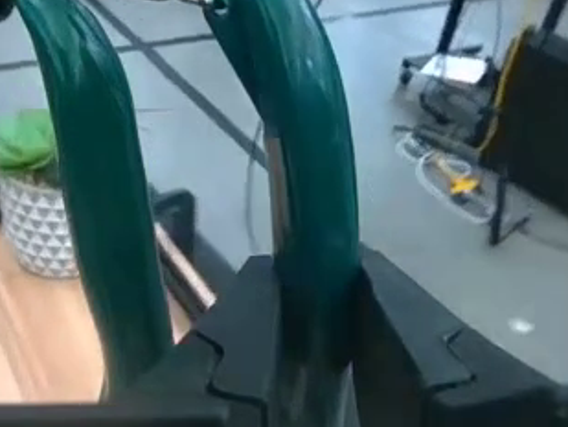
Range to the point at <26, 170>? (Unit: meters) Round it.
Depth: 0.59 meters.
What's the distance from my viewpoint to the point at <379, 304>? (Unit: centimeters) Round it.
Close to 8 centimeters.
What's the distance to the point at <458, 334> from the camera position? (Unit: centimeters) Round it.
About 8 centimeters from the camera.
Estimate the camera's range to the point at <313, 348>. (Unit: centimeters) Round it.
I'd estimate 9 centimeters.
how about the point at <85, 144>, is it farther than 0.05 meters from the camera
Yes.
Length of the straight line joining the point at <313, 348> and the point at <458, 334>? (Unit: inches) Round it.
It's about 1 inch.
